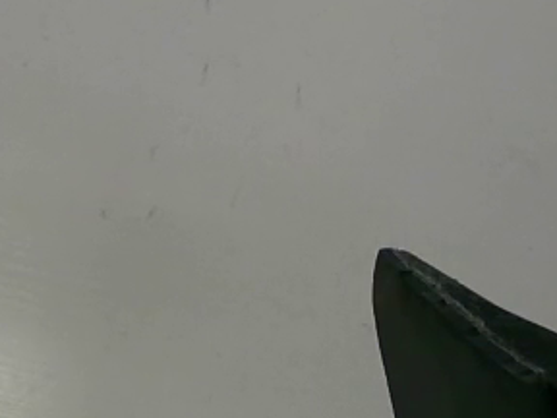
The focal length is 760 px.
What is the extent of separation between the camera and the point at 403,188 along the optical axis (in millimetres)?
498

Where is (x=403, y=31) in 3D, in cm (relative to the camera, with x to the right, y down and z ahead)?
(8.7, -12.6, 54.5)

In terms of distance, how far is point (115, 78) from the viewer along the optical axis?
0.443 meters

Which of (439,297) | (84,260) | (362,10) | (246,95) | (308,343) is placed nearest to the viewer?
(439,297)

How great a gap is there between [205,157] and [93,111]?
7.1cm

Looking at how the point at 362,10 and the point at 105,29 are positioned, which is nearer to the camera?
the point at 105,29

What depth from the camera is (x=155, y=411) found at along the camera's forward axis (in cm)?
38.9

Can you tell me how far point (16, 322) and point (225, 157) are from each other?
0.509ft

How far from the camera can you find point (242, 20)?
49.4 centimetres

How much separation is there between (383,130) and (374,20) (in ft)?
0.282

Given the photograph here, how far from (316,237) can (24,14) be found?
0.219m

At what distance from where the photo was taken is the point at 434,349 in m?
0.114

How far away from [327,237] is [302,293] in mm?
40

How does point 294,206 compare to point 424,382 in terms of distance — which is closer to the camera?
point 424,382

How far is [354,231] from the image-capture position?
1.552 ft

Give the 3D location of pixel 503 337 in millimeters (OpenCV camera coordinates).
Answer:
(28, 16, 100)

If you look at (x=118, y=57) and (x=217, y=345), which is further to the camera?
(x=118, y=57)

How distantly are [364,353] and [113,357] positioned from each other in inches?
5.76

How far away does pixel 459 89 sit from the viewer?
0.547m

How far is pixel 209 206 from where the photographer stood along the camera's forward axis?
1.443 ft

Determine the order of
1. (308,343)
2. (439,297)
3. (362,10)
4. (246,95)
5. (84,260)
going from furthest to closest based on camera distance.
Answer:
(362,10), (246,95), (308,343), (84,260), (439,297)

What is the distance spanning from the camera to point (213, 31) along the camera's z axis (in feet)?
1.582

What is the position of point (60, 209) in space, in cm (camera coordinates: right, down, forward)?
(-11.8, 0.1, 40.3)
